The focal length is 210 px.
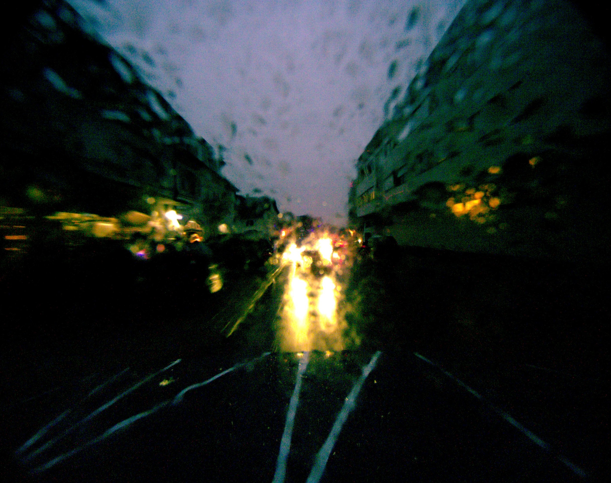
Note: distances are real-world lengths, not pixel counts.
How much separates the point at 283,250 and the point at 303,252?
27.2 ft

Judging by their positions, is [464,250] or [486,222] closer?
[486,222]

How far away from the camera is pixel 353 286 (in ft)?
23.8

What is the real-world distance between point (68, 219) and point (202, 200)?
28.8 feet

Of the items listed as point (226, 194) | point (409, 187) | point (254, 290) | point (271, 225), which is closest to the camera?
point (254, 290)

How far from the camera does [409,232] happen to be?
16060 mm

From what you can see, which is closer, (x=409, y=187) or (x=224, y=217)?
(x=409, y=187)

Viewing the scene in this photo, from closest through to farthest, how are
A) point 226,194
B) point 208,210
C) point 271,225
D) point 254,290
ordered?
point 254,290 < point 208,210 < point 226,194 < point 271,225

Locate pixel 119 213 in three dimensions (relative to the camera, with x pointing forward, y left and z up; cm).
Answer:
(923, 806, 132)

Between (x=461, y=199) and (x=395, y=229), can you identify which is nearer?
(x=461, y=199)

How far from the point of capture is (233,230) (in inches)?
963

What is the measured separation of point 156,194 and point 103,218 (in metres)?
3.64

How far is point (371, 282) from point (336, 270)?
3.10 m

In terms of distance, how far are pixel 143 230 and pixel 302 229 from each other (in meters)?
52.6

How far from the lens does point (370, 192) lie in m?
22.9

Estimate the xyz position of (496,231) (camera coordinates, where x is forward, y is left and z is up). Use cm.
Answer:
(864, -764, 50)

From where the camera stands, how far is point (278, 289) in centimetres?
743

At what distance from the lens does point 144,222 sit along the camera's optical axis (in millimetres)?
10759

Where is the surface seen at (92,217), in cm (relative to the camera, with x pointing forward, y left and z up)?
(801, 801, 98)

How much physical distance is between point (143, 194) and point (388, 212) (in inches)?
719

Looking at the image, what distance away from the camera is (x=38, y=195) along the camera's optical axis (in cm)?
640

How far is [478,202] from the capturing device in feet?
31.5

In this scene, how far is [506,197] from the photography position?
826cm
